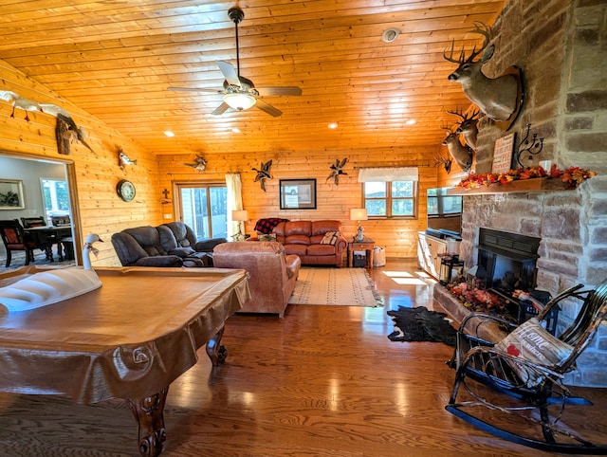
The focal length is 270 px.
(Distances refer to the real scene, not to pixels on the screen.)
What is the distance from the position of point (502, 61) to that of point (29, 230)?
8403 mm

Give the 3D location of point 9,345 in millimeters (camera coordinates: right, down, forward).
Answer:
(-1197, 476, 1080)

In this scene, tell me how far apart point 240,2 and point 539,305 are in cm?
390

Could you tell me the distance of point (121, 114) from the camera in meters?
5.11

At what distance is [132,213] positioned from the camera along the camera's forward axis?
248 inches

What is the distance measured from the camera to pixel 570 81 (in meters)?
1.99

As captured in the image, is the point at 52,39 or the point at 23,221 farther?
the point at 23,221

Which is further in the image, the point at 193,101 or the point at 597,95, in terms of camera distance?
the point at 193,101

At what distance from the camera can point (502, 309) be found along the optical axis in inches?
106

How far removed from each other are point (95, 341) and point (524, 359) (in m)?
2.13

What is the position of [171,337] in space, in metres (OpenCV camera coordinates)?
(-0.59, 0.48, 1.18)

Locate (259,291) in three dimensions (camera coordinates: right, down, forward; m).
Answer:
(-0.54, 0.77, 3.23)

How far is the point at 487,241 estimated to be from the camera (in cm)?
317

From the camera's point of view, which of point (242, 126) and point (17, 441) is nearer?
point (17, 441)

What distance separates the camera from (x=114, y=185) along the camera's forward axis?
5770 mm

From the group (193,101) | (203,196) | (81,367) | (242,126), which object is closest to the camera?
(81,367)

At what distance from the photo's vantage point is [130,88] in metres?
4.35

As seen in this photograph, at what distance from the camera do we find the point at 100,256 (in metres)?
5.38

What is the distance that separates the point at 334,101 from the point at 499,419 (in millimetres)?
4441

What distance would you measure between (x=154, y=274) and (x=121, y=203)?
15.3 ft

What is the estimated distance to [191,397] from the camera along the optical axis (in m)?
1.95

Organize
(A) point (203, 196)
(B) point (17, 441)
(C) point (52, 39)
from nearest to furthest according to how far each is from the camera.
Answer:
(B) point (17, 441) < (C) point (52, 39) < (A) point (203, 196)

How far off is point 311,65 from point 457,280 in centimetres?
355
